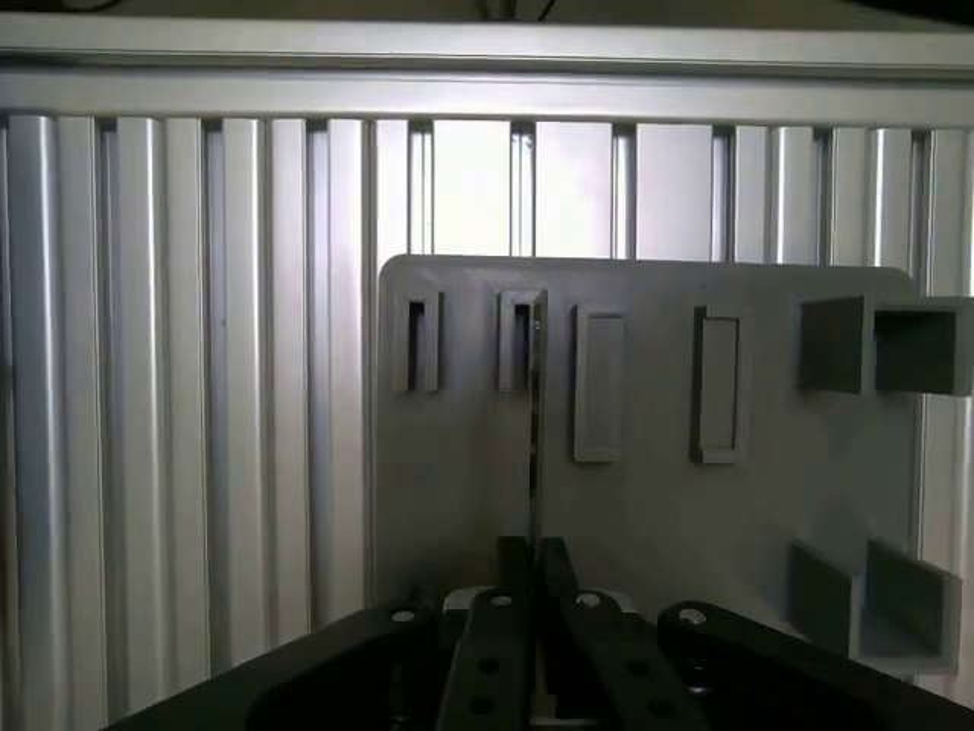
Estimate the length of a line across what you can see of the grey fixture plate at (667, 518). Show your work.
Physical size ≈ 21.1 cm
Opposite edges: (378, 434), (914, 450)
Apparent size = √((914 − 378)² + (450 − 434)²) = 536 px
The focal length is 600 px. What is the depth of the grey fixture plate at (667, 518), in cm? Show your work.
Depth = focal length × physical size ÷ apparent size = 600 × 21.1 ÷ 536 = 23.6 cm
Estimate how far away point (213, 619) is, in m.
0.234
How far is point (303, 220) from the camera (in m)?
0.231
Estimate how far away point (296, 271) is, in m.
0.231
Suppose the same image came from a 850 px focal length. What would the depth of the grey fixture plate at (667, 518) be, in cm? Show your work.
Depth = focal length × physical size ÷ apparent size = 850 × 21.1 ÷ 536 = 33.5 cm
